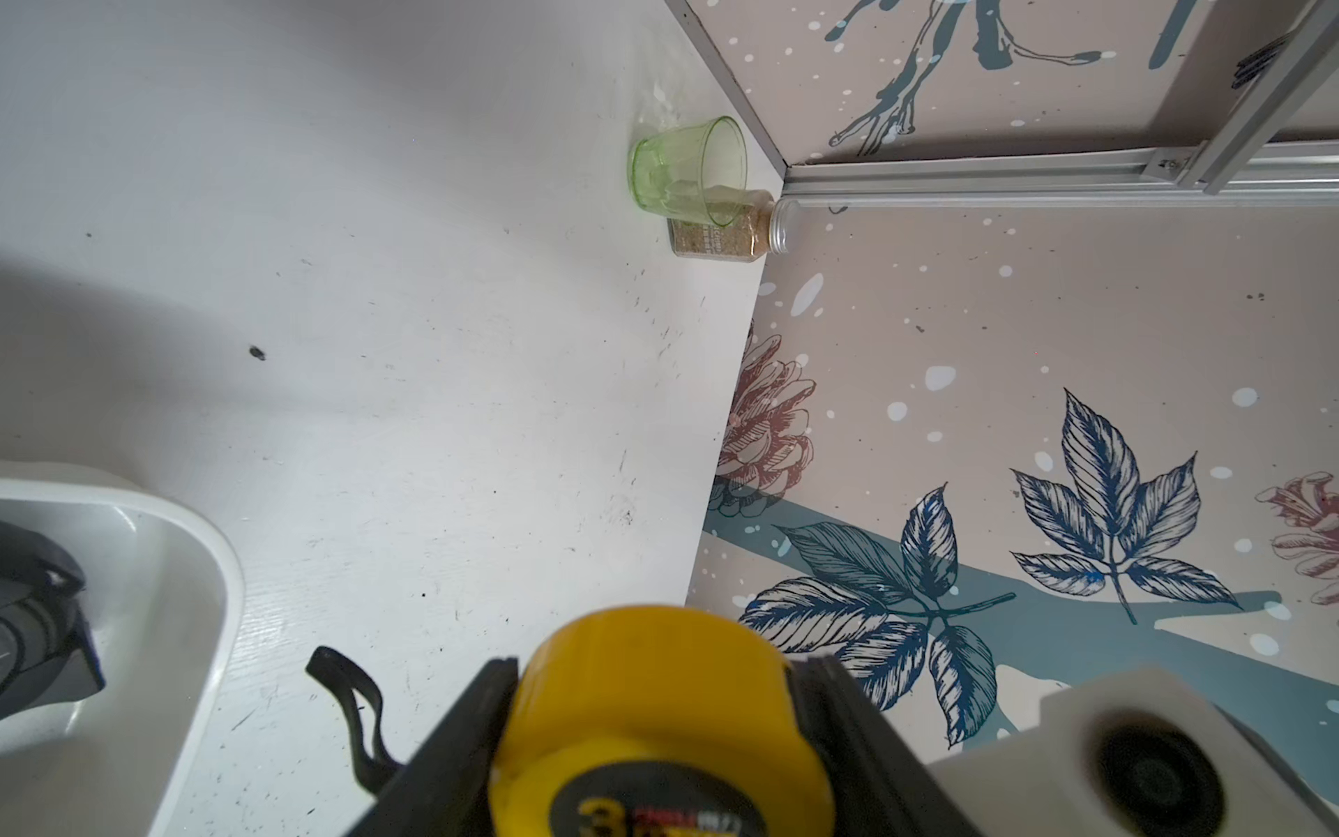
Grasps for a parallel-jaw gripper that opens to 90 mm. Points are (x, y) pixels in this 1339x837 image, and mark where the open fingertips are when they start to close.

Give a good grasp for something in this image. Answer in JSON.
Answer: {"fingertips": [[320, 728], [393, 670]]}

